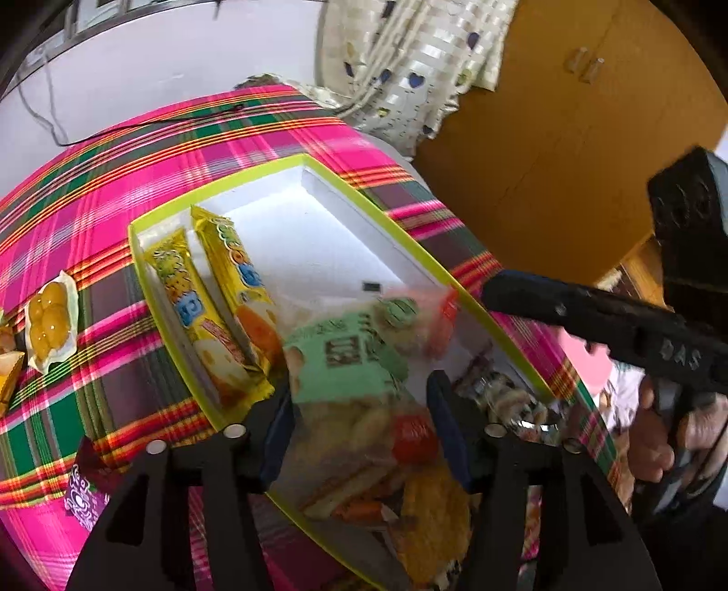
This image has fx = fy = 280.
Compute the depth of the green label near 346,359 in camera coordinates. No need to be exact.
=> About 0.10 m.
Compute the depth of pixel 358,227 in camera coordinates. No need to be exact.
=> About 0.21 m.
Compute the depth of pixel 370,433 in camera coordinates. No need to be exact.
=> About 0.10 m.
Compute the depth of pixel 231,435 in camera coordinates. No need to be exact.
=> About 0.07 m.
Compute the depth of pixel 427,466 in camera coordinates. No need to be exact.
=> About 0.10 m.
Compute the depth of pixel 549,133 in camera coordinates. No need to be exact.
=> About 0.54 m.
